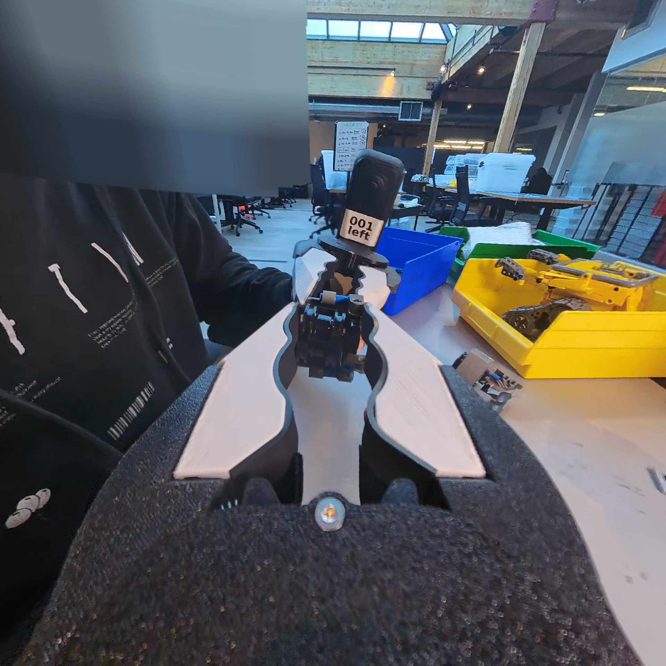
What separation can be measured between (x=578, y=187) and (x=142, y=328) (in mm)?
6689

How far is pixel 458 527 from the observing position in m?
0.05

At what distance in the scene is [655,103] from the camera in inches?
144.76

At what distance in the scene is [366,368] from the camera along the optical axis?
11.5cm

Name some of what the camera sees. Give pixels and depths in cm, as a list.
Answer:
- yellow tracked toy vehicle [562, 288]: 38.1 cm
- black sweatshirt [108, 306]: 19.8 cm
- blue bin [414, 266]: 47.2 cm
- yellow bin [576, 353]: 33.7 cm

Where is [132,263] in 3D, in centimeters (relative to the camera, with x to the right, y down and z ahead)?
(-15.7, -5.5, 21.9)

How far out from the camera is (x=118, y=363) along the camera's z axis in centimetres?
19.9

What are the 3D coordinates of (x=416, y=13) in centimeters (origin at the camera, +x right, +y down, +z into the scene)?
(110.6, -422.5, 368.9)

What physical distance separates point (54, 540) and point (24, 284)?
0.470 feet

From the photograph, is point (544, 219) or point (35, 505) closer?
point (35, 505)

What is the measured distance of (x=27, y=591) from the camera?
0.15 m

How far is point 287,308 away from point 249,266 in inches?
12.51

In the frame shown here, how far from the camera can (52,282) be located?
0.17m

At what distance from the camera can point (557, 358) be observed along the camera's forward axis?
1.116 feet

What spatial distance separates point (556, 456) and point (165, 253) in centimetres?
41.8

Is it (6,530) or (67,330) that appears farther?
(67,330)

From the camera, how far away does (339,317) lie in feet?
0.47

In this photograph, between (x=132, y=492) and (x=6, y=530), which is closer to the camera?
(x=132, y=492)
